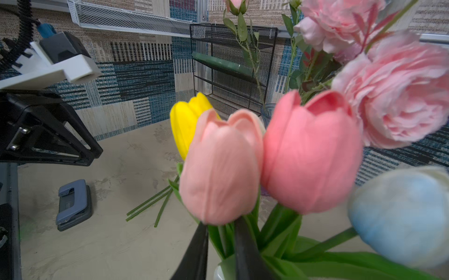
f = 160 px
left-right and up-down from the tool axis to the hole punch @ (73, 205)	Left 34 cm / down 20 cm
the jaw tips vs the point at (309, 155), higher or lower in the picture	Lower
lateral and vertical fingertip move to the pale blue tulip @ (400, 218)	Right 7 cm / up 3 cm
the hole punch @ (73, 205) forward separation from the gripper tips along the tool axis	19 cm
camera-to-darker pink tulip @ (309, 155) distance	5 cm
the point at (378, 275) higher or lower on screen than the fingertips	Lower
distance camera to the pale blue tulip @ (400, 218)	7 cm
